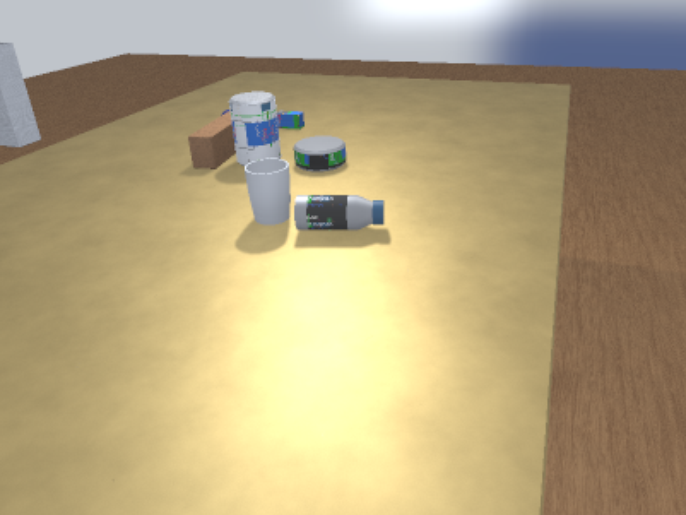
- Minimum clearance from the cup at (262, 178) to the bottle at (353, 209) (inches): 0.7 inches
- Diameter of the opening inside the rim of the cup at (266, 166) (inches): 2.0 inches
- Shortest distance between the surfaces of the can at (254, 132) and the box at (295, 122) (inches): 5.6 inches
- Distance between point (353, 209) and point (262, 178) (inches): 4.7 inches
